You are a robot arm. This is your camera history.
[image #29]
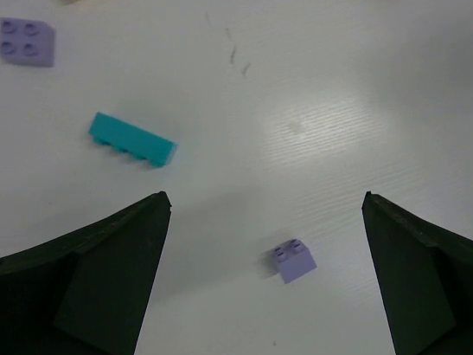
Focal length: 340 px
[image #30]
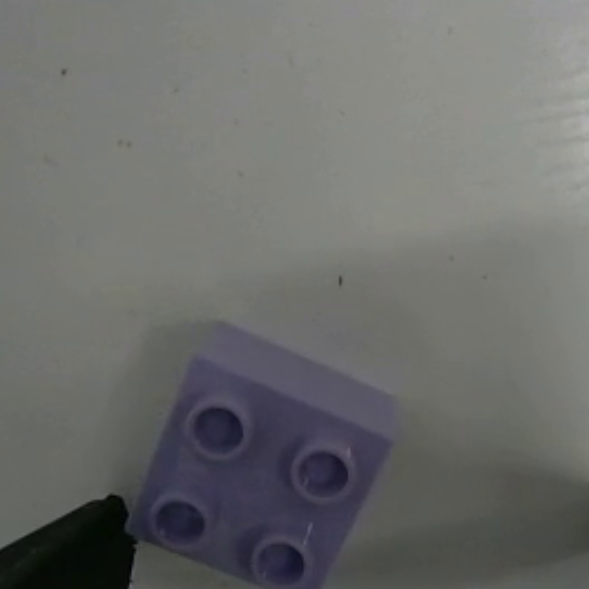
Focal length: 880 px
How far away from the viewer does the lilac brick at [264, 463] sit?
5.0 inches
